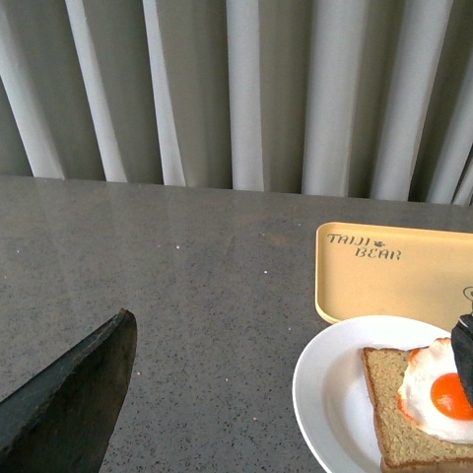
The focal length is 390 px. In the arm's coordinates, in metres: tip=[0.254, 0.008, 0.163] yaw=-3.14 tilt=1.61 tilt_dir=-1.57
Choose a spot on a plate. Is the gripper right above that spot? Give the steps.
Plate: at (330, 394)
Going straight down, the gripper lands: below the image
Gap right in the image ≈ 0.065 m
Gap up in the image ≈ 0.168 m
Image right, in the arm's axes = (cos(yaw), sin(yaw)) = (cos(-3.14), sin(-3.14)) = (-1.000, -0.002)
Image up, in the arm's axes = (-sin(yaw), cos(yaw)) = (0.002, -1.000)
Move = gap right × image right + gap up × image up = 0.065 × (-1.000, -0.002) + 0.168 × (0.002, -1.000) = (-0.065, -0.168) m
Goal = tip + move = (0.254, 0.008) + (-0.065, -0.168) = (0.189, -0.160) m
Length of the move = √((-0.065)² + (-0.168)²) = 0.180 m
Lined up (within 0.02 m)? 0.180 ≥ 0.02, so no
